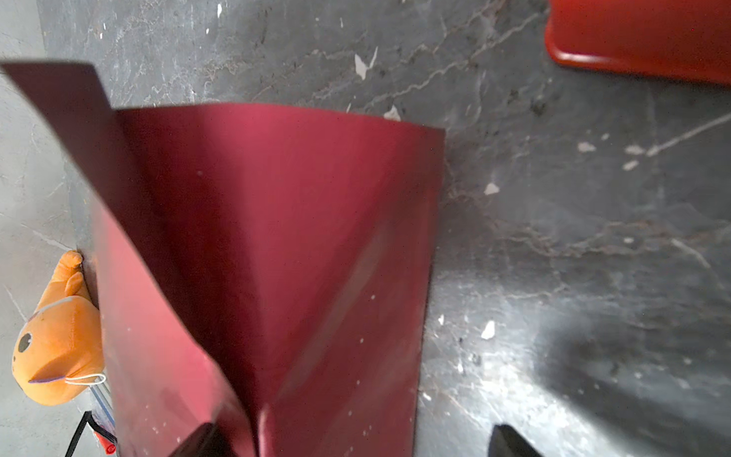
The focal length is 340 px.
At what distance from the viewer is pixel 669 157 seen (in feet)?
0.272

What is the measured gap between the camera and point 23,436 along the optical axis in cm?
56.8

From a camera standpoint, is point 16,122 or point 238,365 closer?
point 238,365

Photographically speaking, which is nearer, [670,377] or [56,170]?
[670,377]

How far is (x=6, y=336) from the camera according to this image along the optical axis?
538mm

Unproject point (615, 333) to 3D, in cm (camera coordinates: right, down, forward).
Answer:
(6.9, 2.7, 9.3)

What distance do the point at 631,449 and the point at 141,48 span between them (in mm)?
358

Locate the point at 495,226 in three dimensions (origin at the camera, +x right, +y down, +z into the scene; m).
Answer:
(0.042, 0.000, 0.110)

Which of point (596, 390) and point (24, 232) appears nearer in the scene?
point (596, 390)

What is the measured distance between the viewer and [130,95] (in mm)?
292

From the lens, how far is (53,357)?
0.379 m

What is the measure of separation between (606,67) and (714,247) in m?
0.047

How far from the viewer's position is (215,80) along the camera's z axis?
205mm

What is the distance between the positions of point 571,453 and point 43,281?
2.550 feet

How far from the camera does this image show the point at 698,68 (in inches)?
2.76

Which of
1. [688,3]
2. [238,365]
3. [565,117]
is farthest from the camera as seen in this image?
[565,117]

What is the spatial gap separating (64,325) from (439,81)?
1.663 feet

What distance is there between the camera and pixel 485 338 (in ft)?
0.381

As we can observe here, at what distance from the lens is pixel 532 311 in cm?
10.6

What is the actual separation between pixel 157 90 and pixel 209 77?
80 mm

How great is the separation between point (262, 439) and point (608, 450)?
0.099 m

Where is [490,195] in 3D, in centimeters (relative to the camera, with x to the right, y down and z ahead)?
(4.0, -1.0, 11.0)

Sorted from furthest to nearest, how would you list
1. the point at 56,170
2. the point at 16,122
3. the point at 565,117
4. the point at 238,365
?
1. the point at 56,170
2. the point at 16,122
3. the point at 565,117
4. the point at 238,365
